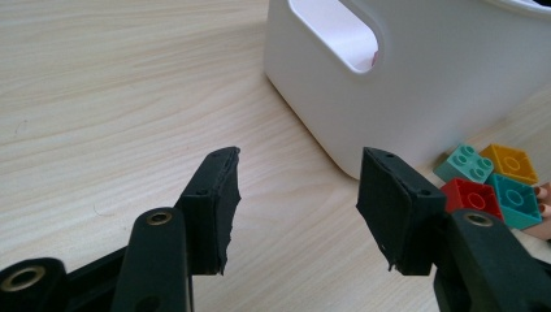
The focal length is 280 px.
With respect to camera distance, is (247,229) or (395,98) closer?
(395,98)

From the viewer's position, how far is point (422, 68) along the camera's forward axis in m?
0.131

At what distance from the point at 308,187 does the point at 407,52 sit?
0.381ft

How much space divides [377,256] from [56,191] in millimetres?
217

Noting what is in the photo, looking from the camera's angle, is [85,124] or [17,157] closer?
[17,157]

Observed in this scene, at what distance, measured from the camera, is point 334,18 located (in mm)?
294

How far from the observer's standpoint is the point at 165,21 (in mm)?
305

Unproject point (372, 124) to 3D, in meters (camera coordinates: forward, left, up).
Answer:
(0.171, -0.059, 0.019)

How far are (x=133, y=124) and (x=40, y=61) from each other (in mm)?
110

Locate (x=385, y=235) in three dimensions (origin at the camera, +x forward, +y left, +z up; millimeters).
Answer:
(87, -34, -25)

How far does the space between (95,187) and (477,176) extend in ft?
0.927

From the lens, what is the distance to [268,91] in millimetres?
267

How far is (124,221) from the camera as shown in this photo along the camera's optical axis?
17.8 cm

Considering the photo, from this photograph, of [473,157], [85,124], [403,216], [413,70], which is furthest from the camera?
[473,157]

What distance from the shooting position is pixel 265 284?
171mm

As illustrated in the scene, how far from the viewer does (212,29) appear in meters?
0.309

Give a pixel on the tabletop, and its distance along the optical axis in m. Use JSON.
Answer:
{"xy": [98, 98], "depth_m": 0.231}

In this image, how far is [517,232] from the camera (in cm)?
22.3
